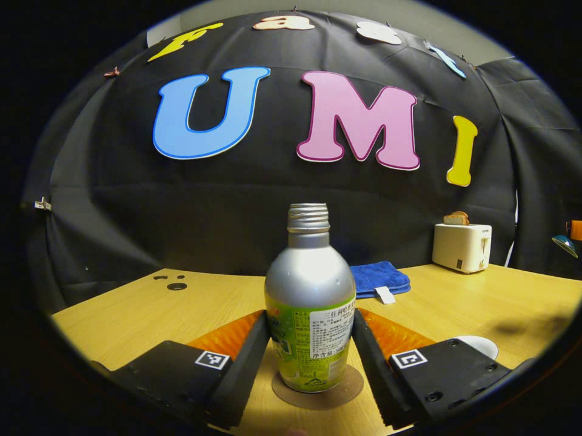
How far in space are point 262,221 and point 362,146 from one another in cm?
30.7

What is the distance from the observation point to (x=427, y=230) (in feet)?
1.616

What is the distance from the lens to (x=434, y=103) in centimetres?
39.2

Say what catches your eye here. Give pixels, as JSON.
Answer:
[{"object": "round brown coaster", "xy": [341, 390]}, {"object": "white teacup", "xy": [483, 346]}, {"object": "silver water bottle", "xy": [311, 278]}]

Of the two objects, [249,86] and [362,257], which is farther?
[362,257]

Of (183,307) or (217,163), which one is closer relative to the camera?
(183,307)

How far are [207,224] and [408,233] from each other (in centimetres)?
54.2

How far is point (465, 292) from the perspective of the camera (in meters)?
0.266

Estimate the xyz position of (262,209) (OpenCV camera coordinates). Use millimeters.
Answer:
(-63, -22, 430)

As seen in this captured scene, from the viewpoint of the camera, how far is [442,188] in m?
0.463

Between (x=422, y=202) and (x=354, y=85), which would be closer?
(x=354, y=85)

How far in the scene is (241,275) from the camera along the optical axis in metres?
0.472

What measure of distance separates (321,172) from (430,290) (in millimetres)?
400

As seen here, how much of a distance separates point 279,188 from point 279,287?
341mm

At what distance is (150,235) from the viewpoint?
421mm

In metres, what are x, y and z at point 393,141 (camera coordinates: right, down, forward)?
(0.255, -0.226, 0.410)

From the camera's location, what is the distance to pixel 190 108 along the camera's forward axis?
0.362m

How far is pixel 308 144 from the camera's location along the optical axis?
1.306 ft
